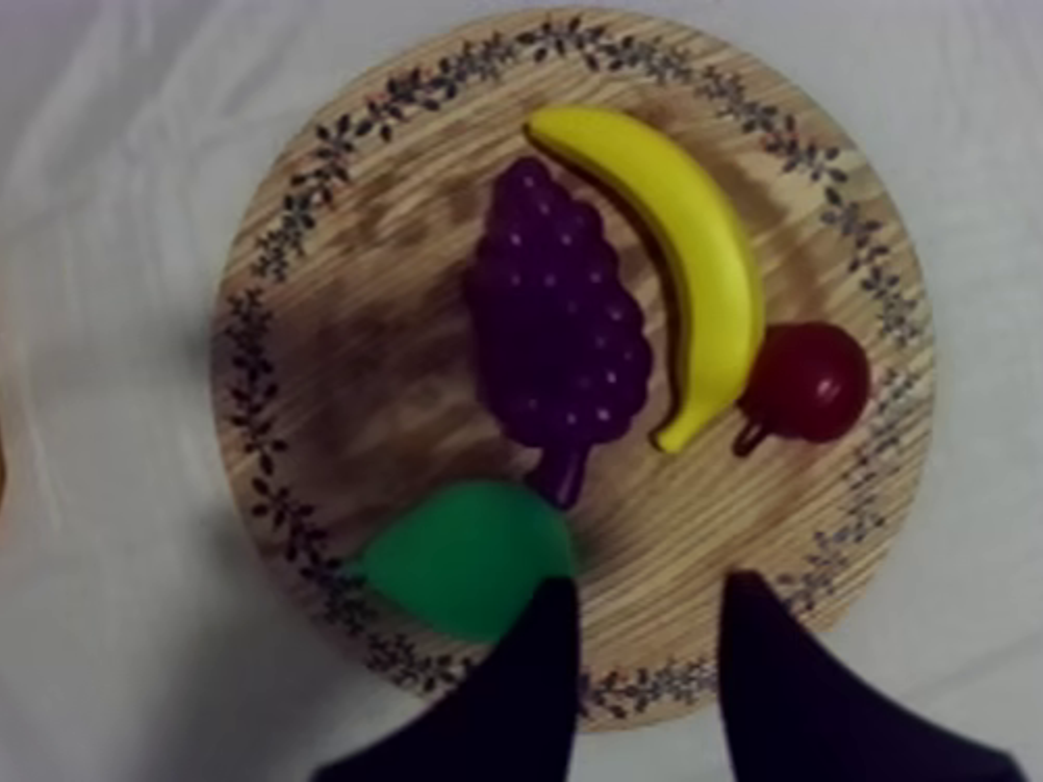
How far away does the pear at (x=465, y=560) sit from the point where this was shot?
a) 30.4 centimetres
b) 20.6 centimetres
a
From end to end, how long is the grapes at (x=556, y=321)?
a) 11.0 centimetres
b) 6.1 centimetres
a
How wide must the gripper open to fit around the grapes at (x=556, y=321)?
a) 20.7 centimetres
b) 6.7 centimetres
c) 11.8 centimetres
b
